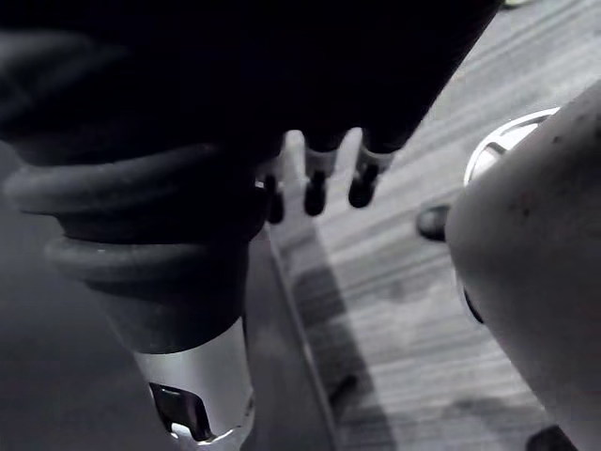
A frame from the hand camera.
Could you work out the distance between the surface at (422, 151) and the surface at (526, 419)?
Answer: Approximately 19.7 in.
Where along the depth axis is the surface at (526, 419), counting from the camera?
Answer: Its depth is about 18.6 in.
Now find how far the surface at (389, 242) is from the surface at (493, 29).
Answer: It comes to 16.4 in.
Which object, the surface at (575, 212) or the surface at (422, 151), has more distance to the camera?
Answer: It's the surface at (422, 151).
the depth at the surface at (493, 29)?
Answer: Maybe 19.5 in.
